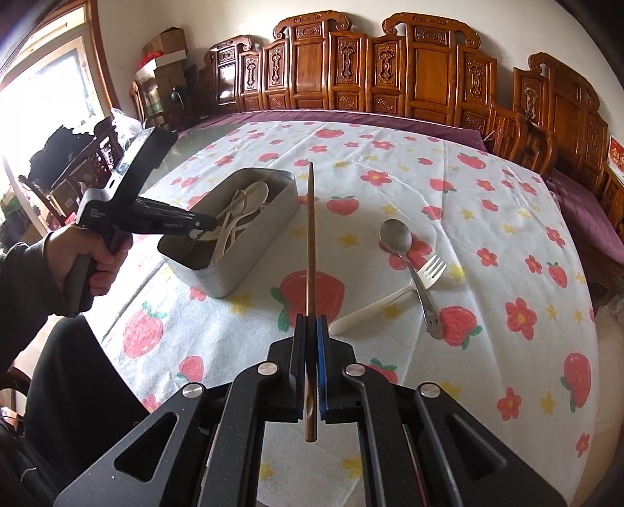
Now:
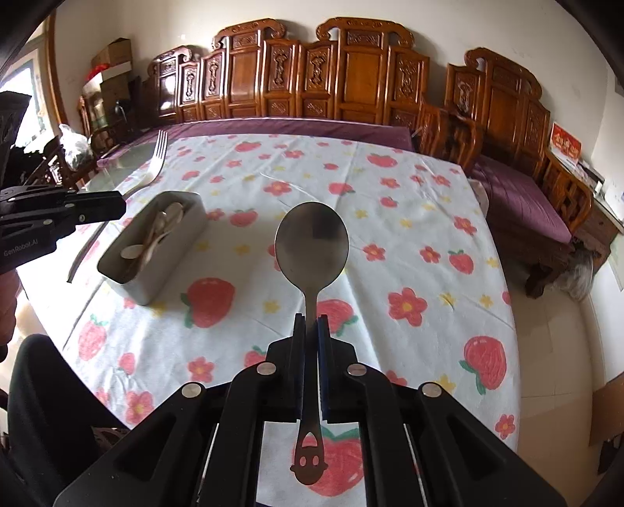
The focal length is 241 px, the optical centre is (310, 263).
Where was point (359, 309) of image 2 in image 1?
[482, 318]
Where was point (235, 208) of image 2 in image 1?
[331, 194]
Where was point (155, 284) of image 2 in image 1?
[236, 274]
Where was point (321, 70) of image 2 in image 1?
[390, 65]
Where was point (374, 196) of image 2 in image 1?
[474, 197]
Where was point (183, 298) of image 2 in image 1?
[275, 293]
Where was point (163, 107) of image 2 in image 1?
[222, 96]
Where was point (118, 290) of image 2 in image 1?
[185, 276]
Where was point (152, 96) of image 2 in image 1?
[210, 84]
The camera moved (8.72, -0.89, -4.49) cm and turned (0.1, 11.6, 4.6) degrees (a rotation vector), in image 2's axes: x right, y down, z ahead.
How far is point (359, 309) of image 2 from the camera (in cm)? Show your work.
In image 1: (482, 318)
Lens distortion: too large to triangulate
Depth: about 29.2 cm
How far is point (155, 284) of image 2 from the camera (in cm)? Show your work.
In image 1: (236, 274)
Lens distortion: too large to triangulate
Depth: about 29.6 cm
